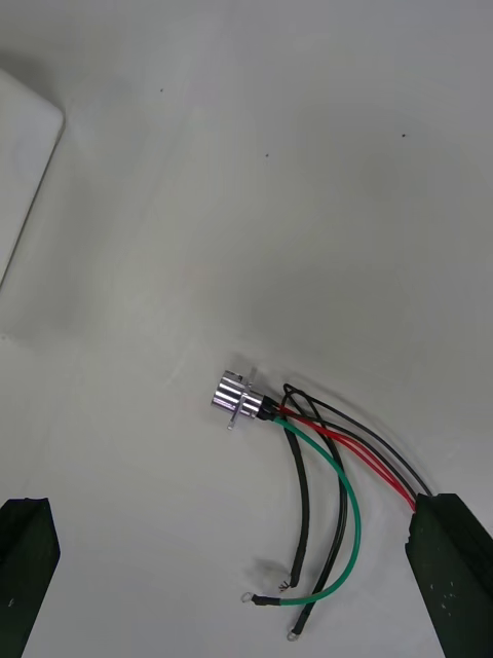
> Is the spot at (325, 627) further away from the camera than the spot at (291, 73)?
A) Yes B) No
B
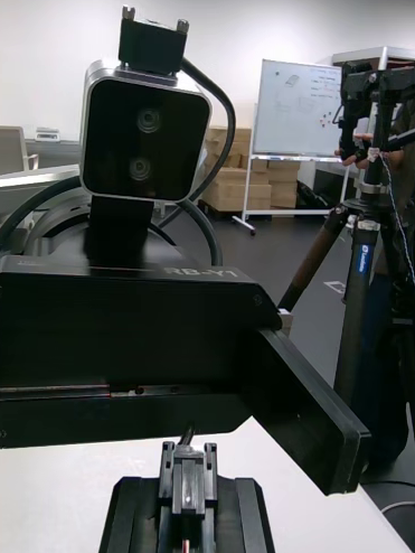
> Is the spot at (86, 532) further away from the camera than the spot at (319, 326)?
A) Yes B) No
B
